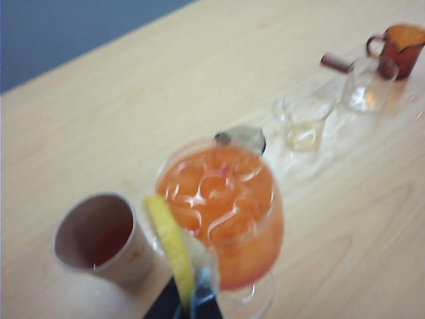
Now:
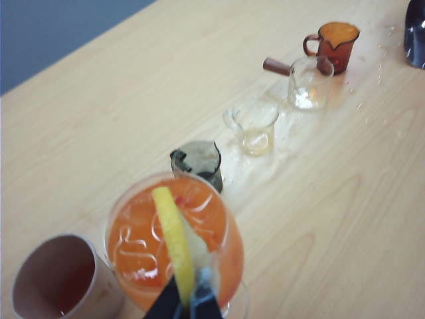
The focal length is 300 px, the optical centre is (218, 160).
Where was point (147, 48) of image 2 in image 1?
[205, 34]
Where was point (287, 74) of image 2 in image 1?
[346, 72]
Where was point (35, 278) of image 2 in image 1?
[76, 229]
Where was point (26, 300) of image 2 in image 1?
[65, 248]
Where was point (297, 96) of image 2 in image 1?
[353, 96]
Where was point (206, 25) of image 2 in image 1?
[267, 16]
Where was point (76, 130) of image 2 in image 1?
[128, 103]
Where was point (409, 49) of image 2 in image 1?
out of view
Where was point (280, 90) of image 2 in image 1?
[336, 88]
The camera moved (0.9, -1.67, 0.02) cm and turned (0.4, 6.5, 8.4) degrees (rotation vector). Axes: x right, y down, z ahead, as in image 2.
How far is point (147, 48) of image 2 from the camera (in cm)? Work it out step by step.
Same point in image 1: (205, 34)
Lens distortion: small
With the camera's turn undone = (205, 34) rotated by (-0.4, -6.5, -8.4) degrees = (152, 40)
Parallax in y = 40 - 48 = -8 px, too small to triangulate
Depth: about 60.2 cm
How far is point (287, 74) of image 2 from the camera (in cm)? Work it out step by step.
Same point in image 1: (346, 72)
Lens distortion: small
With the camera's turn undone = (346, 72) rotated by (-0.4, -6.5, -8.4) degrees = (294, 63)
Parallax in y = 63 - 74 = -11 px
Pixels from centre = 63 - 160 = -97 px
Depth = (focal length * move down - pixels from centre * move ahead) / parallax = (300 * (-1.67) - (-97) * 0.02) / (-11) = (-501 - (-1.94)) / (-11) = -499.06 / (-11) = 45.4 cm
